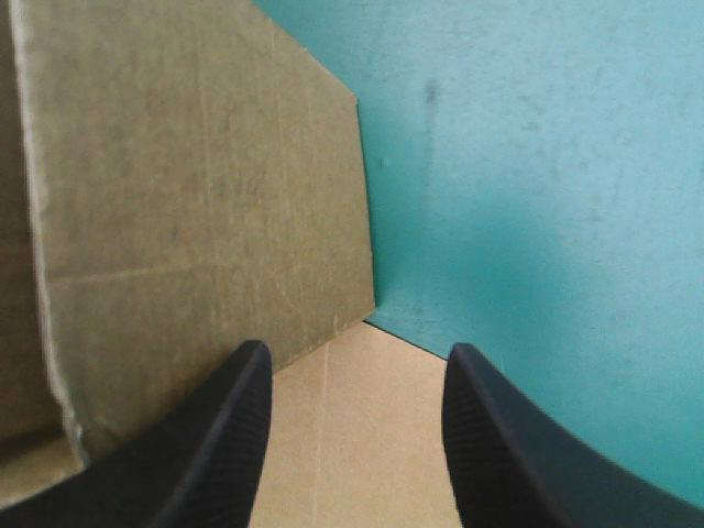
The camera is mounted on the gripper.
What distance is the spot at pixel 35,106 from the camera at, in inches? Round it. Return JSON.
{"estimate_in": 3}
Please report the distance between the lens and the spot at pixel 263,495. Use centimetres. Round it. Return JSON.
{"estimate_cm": 28}
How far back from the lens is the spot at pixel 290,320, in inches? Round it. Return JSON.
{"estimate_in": 6}
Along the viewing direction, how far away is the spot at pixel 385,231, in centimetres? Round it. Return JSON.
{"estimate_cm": 25}
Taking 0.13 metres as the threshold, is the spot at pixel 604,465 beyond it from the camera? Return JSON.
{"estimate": false}
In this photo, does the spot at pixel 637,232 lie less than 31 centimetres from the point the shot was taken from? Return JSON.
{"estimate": true}
